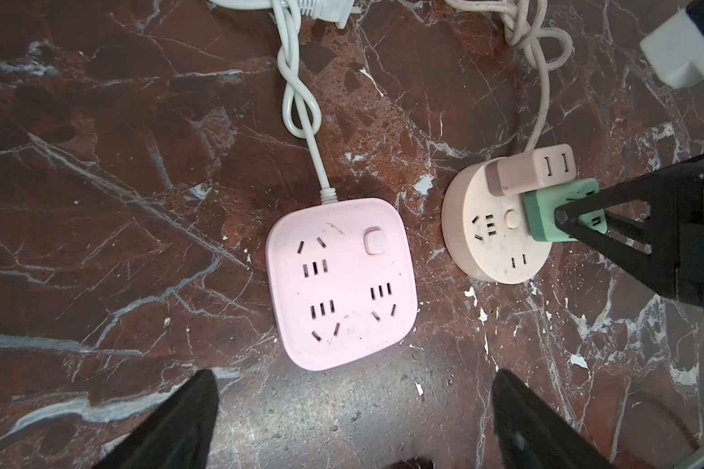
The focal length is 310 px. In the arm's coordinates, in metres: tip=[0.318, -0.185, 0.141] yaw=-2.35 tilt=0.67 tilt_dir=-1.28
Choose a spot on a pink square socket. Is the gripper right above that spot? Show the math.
Pink square socket: pixel (342, 281)
Going straight down, the gripper lands at: (294, 321)
Gap right in the picture ≈ 0.031 m
Gap up in the picture ≈ 0.023 m
Picture right, in the arm's axes = (cos(yaw), sin(yaw)) = (cos(-2.35), sin(-2.35)) = (-0.703, -0.711)
Picture up, in the arm's axes = (-sin(yaw), cos(yaw)) = (0.711, -0.703)
Move = gap right × picture right + gap up × picture up = 0.031 × (-0.703, -0.711) + 0.023 × (0.711, -0.703) = (-0.005, -0.038) m
Goal = tip + move = (0.318, -0.185) + (-0.005, -0.038) = (0.313, -0.223) m
Length of the move = √((-0.005)² + (-0.038)²) = 0.038 m
Lined up (within 0.02 m)? 0.038 ≥ 0.02, so no
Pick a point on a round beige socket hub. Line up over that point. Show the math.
Round beige socket hub: pixel (492, 247)
Going straight down, the gripper lands at: (294, 321)
Gap right in the picture ≈ 0.160 m
Gap up in the picture ≈ 0.043 m
Picture right, in the arm's axes = (cos(yaw), sin(yaw)) = (cos(-2.35), sin(-2.35)) = (-0.703, -0.711)
Picture up, in the arm's axes = (-sin(yaw), cos(yaw)) = (0.711, -0.703)
Move = gap right × picture right + gap up × picture up = 0.160 × (-0.703, -0.711) + 0.043 × (0.711, -0.703) = (-0.082, -0.144) m
Goal = tip + move = (0.318, -0.185) + (-0.082, -0.144) = (0.236, -0.329) m
Length of the move = √((-0.082)² + (-0.144)²) = 0.166 m
Already lined up (within 0.02 m)? 0.166 ≥ 0.02, so no
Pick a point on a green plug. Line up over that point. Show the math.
Green plug: pixel (544, 200)
Going straight down, the gripper lands at: (294, 321)
Gap right in the picture ≈ 0.189 m
Gap up in the picture ≈ 0.077 m
Picture right, in the arm's axes = (cos(yaw), sin(yaw)) = (cos(-2.35), sin(-2.35)) = (-0.703, -0.711)
Picture up, in the arm's axes = (-sin(yaw), cos(yaw)) = (0.711, -0.703)
Move = gap right × picture right + gap up × picture up = 0.189 × (-0.703, -0.711) + 0.077 × (0.711, -0.703) = (-0.078, -0.189) m
Goal = tip + move = (0.318, -0.185) + (-0.078, -0.189) = (0.240, -0.374) m
Length of the move = √((-0.078)² + (-0.189)²) = 0.204 m
Already lined up (within 0.02 m)? 0.204 ≥ 0.02, so no
